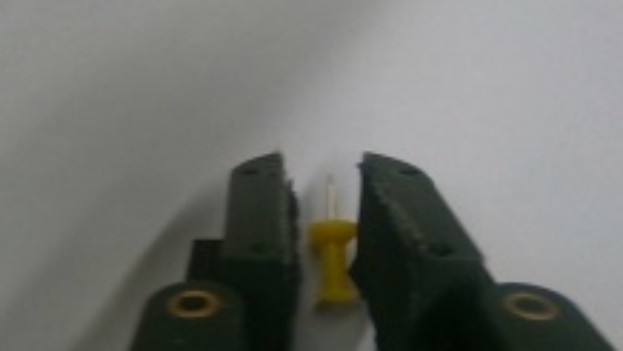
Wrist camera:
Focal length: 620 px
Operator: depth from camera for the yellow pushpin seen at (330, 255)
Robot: about 9.8 centimetres
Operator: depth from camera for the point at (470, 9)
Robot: about 15.0 centimetres
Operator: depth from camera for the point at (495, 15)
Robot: about 15.0 centimetres
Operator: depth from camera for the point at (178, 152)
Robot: about 12.2 centimetres
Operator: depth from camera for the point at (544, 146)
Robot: about 13.5 centimetres
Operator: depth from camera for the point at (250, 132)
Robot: about 12.6 centimetres
